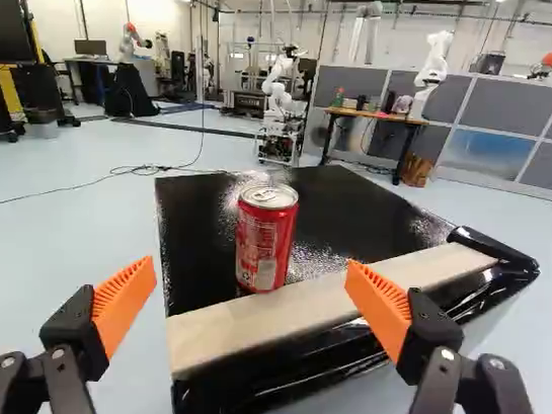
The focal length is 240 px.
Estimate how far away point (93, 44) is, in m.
5.043
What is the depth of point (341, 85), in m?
3.105
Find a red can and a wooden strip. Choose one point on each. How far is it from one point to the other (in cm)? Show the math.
Red can: at (266, 219), depth ≈ 20.9 cm
Wooden strip: at (210, 333), depth ≈ 21.1 cm
Difference in the image plane ≈ 11.1 cm
Depth difference = 21.1 − 20.9 = 0.2 cm
Distance = √(difference in the image plane² + depth difference²) = √(11.1² + 0.2²) = 11.1 cm
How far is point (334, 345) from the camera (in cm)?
22.4
